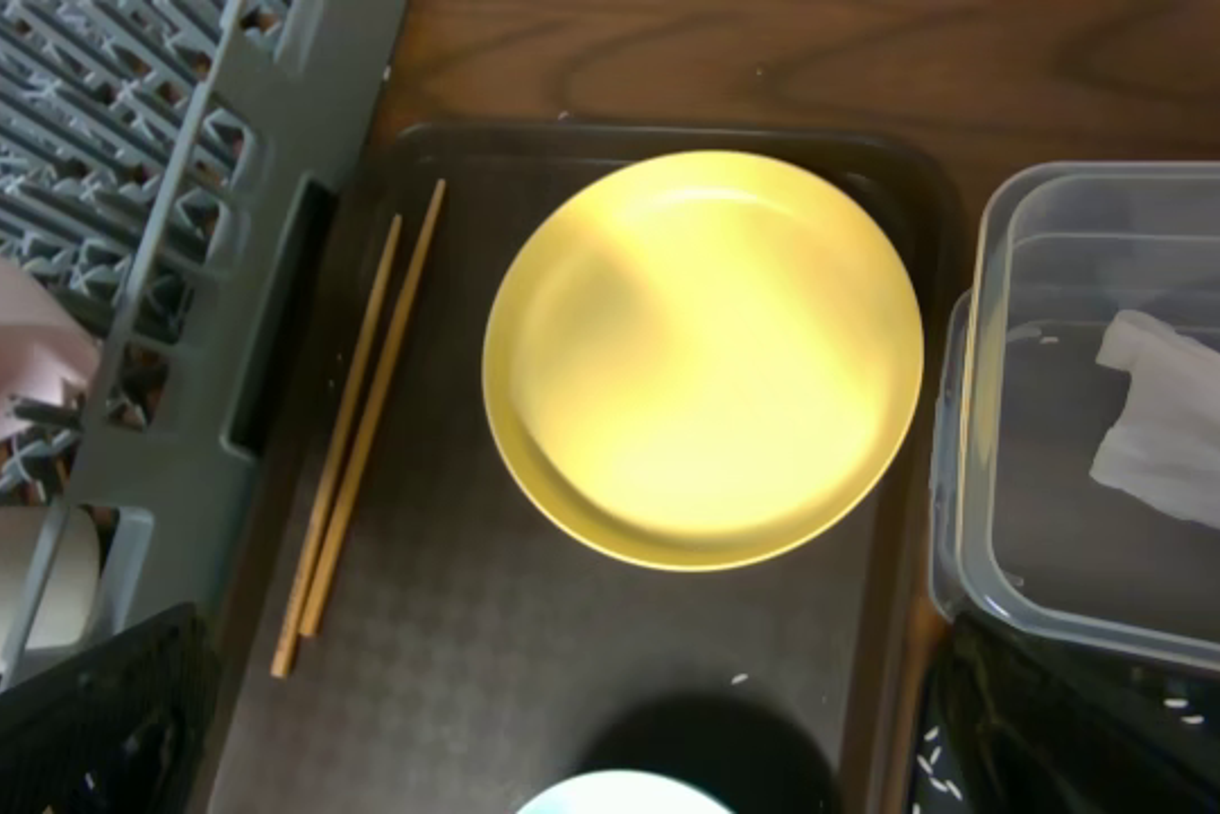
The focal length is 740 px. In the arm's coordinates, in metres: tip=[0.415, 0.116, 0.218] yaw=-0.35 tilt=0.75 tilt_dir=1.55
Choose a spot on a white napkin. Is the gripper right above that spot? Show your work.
White napkin: pixel (1200, 439)
Where the gripper would land: (730, 632)
Offset right in the image ≈ 0.165 m
Offset up in the image ≈ 0.065 m
Image right, in the arm's axes = (cos(yaw), sin(yaw)) = (cos(-0.35), sin(-0.35)) = (0.939, -0.343)
Image up, in the arm's axes = (-sin(yaw), cos(yaw)) = (0.343, 0.939)
Move = offset right · image right + offset up · image up = 0.165 · (0.939, -0.343) + 0.065 · (0.343, 0.939) = (0.177, 0.004) m
Goal = tip + move = (0.415, 0.116) + (0.177, 0.004) = (0.592, 0.120) m
Distance to move = √(0.177² + 0.004²) = 0.177 m
Lined up (within 0.02 m)? 0.177 ≥ 0.02, so no
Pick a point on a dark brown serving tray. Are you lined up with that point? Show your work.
Dark brown serving tray: pixel (498, 643)
Where the gripper would land: (730, 632)
Offset right in the image ≈ -0.101 m
Offset up in the image ≈ -0.005 m
Image right, in the arm's axes = (cos(yaw), sin(yaw)) = (cos(-0.35), sin(-0.35)) = (0.939, -0.343)
Image up, in the arm's axes = (-sin(yaw), cos(yaw)) = (0.343, 0.939)
Move = offset right · image right + offset up · image up = -0.101 · (0.939, -0.343) + (-0.005) · (0.343, 0.939) = (-0.097, 0.030) m
Goal = tip + move = (0.415, 0.116) + (-0.097, 0.030) = (0.318, 0.146) m
Distance to move = √((-0.097)² + 0.030²) = 0.102 m
Lined up (within 0.02 m)? 0.102 ≥ 0.02, so no
